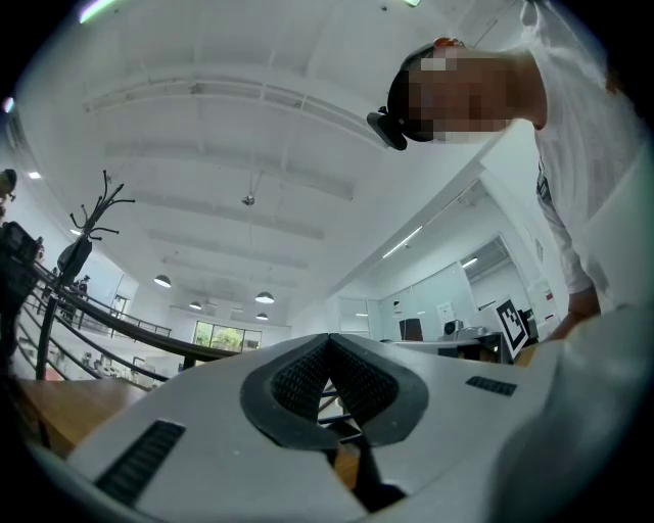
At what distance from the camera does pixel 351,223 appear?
The depth is 2.967 m.
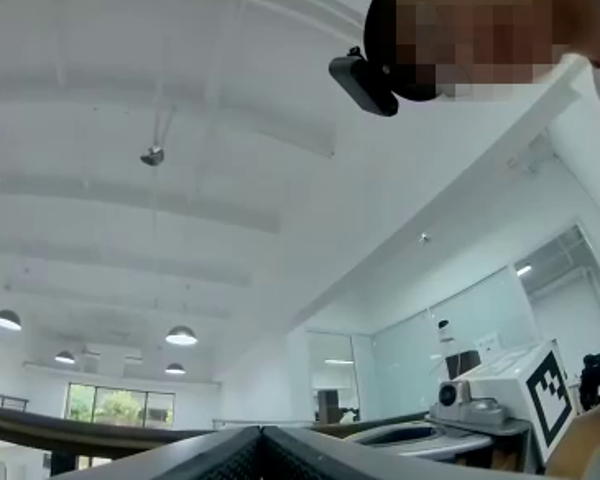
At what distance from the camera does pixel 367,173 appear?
The depth is 2.495 m.
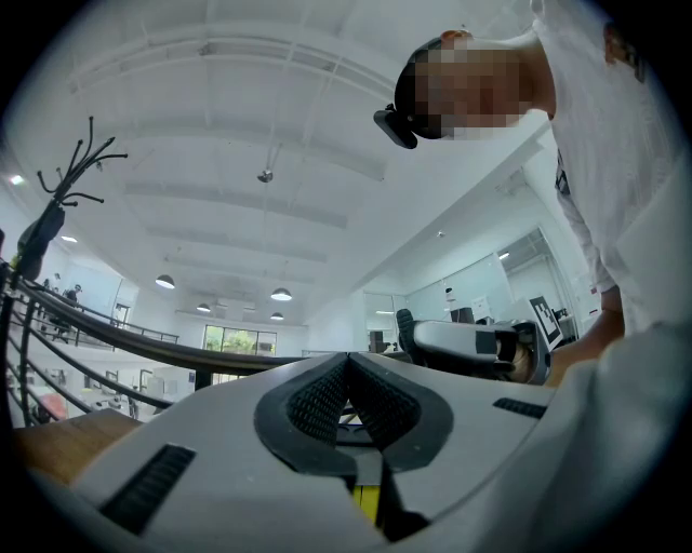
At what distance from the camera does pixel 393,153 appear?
The depth is 2.435 m.
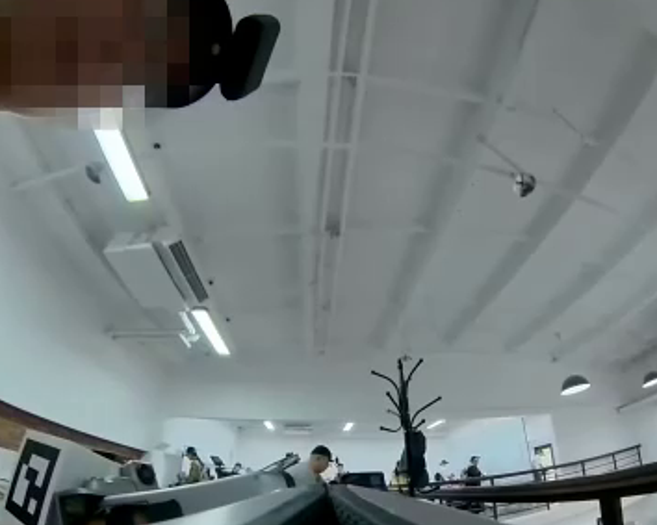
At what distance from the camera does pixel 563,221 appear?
The depth is 3.372 m.
